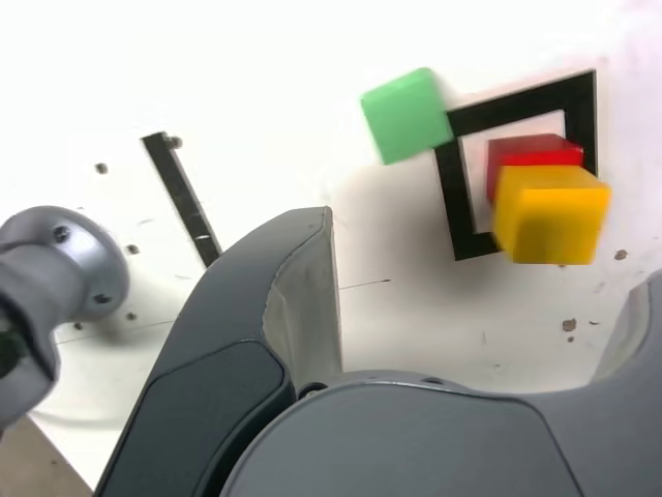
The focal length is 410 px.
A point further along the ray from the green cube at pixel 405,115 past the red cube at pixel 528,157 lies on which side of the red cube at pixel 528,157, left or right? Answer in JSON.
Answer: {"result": "right"}
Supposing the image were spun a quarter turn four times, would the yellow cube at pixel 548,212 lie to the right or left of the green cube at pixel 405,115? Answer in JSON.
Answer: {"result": "right"}
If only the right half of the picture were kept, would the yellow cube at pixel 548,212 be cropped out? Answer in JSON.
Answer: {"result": "no"}
